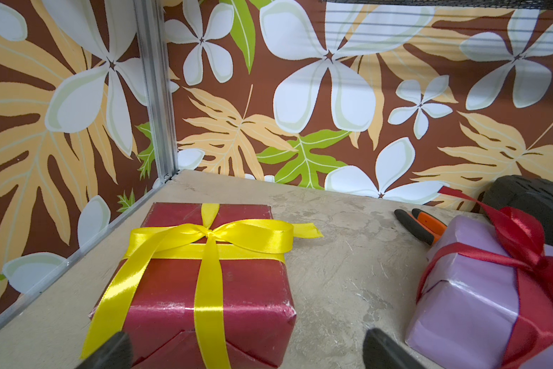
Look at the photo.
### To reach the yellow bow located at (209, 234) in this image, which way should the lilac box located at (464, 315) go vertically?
Up

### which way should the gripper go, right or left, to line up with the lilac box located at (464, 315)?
Right

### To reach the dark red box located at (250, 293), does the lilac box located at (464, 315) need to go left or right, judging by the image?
Left

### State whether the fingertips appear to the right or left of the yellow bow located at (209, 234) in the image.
Right

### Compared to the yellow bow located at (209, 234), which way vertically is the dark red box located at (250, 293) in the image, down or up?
Down

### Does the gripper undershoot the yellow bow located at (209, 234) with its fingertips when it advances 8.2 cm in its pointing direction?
Yes

